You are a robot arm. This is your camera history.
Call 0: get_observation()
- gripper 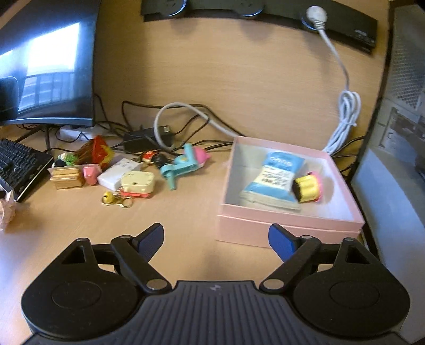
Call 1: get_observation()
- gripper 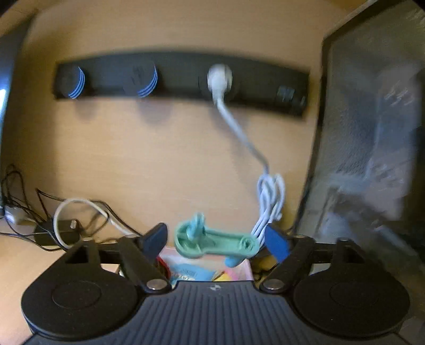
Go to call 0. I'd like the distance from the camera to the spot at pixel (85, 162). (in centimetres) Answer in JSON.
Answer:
{"value_cm": 30.7}
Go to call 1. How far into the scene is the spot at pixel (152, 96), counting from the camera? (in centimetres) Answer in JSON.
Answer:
{"value_cm": 29.7}
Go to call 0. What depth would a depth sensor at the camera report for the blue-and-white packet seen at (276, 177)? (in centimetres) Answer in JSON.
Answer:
{"value_cm": 31.6}
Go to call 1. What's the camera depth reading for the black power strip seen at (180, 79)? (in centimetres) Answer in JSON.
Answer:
{"value_cm": 27.4}
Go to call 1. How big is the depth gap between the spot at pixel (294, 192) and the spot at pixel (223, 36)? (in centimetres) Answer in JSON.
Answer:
{"value_cm": 6.4}
